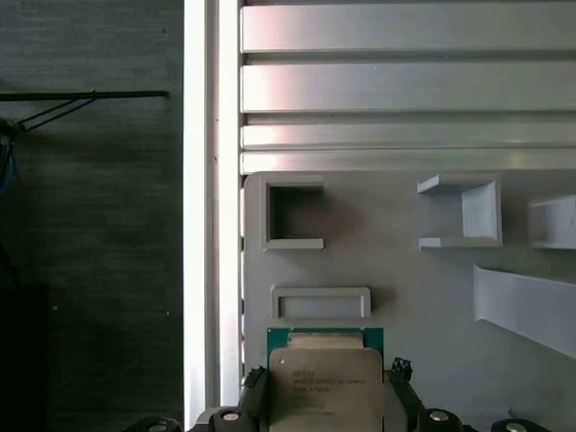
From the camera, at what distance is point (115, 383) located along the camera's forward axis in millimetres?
1088

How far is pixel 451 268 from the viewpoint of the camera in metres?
0.247

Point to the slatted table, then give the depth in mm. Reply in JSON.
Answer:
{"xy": [426, 82], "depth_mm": 261}

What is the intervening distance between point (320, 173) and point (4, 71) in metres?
1.288

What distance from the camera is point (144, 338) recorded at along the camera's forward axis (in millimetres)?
1091

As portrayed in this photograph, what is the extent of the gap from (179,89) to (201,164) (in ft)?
3.135

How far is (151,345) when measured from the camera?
1.090m

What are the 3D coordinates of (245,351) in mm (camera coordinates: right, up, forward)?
(-26, -83, 251)

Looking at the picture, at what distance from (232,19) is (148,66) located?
3.234 feet

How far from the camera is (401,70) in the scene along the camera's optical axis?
26.2 centimetres

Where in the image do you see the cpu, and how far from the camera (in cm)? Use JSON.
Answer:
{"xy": [325, 410], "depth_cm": 15.3}

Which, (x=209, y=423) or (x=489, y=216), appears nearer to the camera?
(x=209, y=423)

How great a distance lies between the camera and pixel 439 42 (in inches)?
10.28

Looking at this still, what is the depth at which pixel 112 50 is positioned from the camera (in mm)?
1155

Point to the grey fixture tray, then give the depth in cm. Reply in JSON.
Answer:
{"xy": [436, 298], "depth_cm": 24.7}

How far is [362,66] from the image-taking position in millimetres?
263

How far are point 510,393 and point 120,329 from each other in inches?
41.44

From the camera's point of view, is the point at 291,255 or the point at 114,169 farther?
the point at 114,169

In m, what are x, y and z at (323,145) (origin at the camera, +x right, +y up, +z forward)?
(0.023, 0.045, 0.263)

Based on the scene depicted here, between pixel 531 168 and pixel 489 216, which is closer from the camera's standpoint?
pixel 489 216
